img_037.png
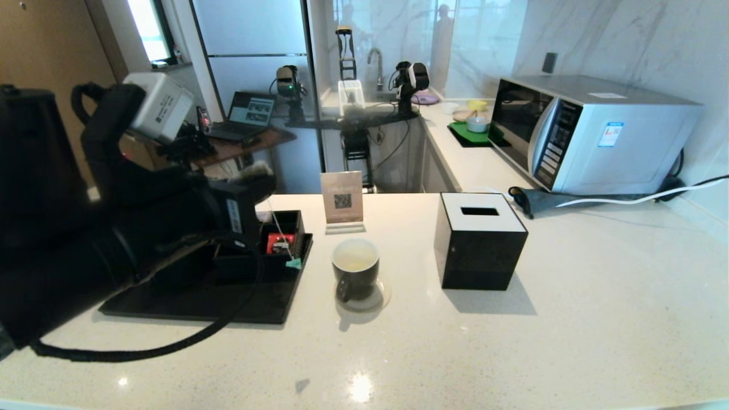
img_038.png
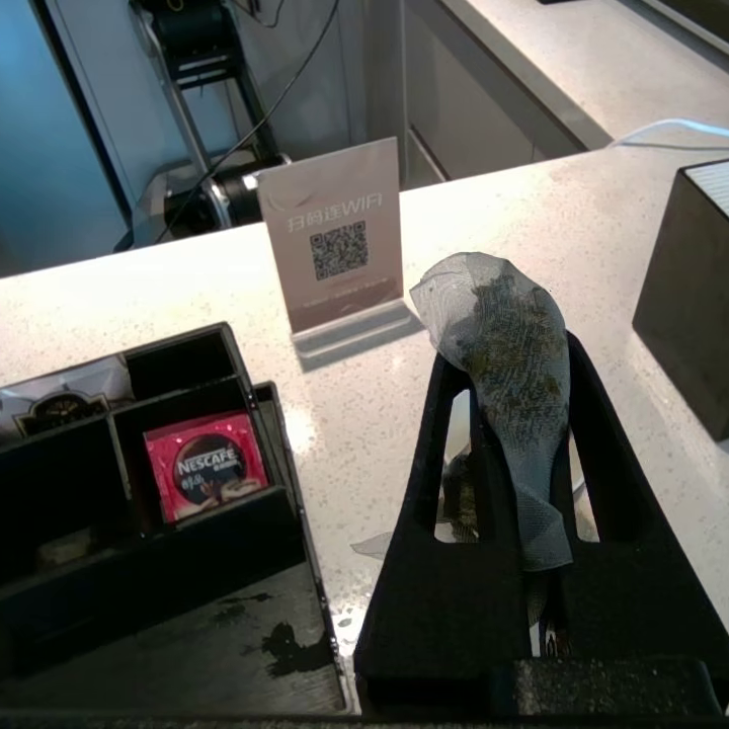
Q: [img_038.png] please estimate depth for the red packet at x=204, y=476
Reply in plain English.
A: I'd estimate 414 millimetres.
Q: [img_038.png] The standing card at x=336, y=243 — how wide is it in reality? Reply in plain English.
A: About 97 millimetres.
